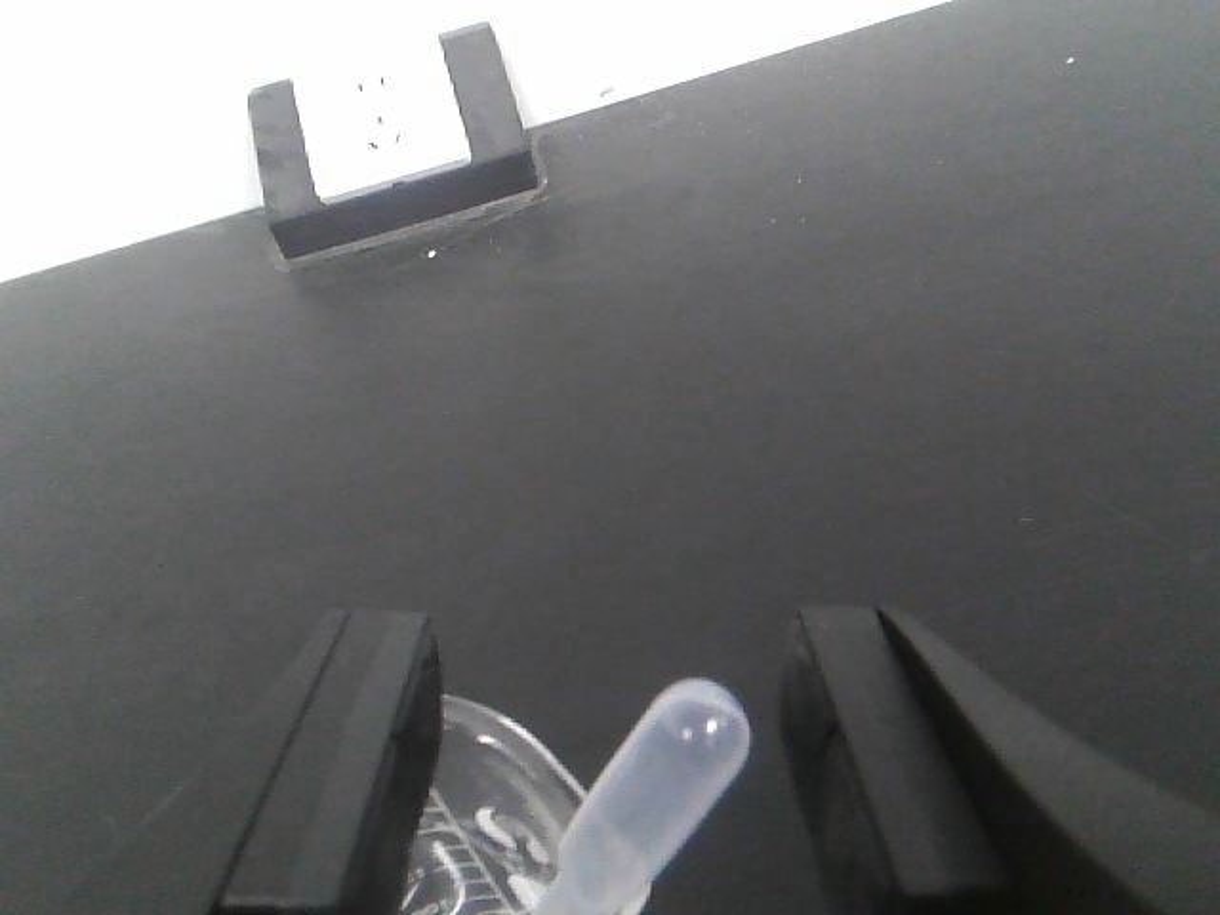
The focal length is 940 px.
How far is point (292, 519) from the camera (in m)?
0.357
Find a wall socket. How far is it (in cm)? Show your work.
Location: (378, 124)
Opposite edges: (305, 140), (455, 96)
Apparent span = sqrt((455 - 305)^2 + (140 - 96)^2) = 156 px
Actual span: about 8.6 cm
Distance = focal length * actual span / apparent span = 940 * 8.6 / 156 = 51.8 cm
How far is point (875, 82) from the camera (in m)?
0.531
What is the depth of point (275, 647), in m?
0.309
